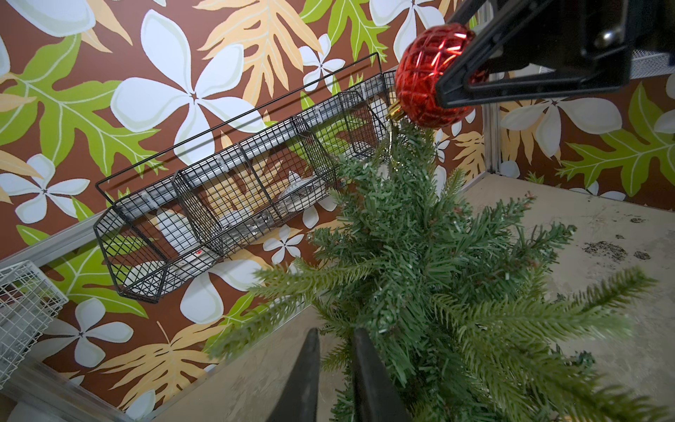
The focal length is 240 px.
<question>A robot must accept the correct claim about distance to the camera. Which does it accept: the tree is nearer or the red bauble is nearer?</question>
<answer>the red bauble is nearer</answer>
<question>Dragging both straight at the camera, does the tree reach it after the red bauble?</question>
<answer>yes</answer>
